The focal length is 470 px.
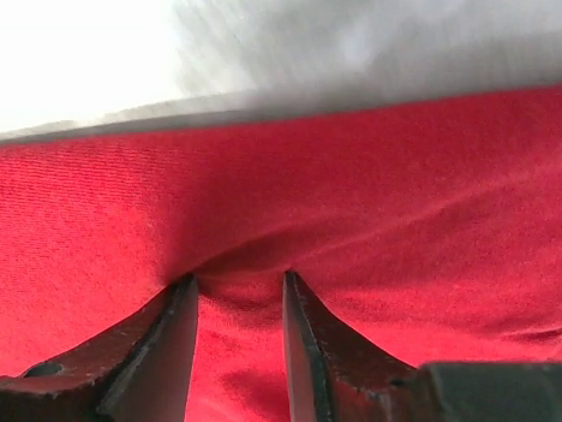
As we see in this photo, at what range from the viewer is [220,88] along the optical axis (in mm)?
98

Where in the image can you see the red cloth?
(402,202)

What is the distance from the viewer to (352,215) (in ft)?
0.39

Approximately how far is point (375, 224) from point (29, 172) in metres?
0.09

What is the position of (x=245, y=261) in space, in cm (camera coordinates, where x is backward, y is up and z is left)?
(-13.1, -1.4, 1.0)

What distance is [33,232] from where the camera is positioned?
120 millimetres

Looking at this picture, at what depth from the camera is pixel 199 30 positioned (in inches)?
3.50

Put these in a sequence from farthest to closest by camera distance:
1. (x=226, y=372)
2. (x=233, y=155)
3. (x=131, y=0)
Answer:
1. (x=226, y=372)
2. (x=233, y=155)
3. (x=131, y=0)

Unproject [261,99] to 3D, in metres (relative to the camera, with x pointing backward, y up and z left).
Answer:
(-0.100, 0.024, 0.004)

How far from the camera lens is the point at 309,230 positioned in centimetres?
12.3

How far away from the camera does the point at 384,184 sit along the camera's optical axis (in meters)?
0.11

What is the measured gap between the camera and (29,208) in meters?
0.11

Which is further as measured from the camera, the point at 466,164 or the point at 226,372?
the point at 226,372

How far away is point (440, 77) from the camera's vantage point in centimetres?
9.7

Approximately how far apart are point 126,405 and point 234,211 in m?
0.06

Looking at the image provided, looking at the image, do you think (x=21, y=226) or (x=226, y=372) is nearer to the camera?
(x=21, y=226)

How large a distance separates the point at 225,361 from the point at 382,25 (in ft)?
0.41

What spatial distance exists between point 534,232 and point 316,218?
0.196 feet
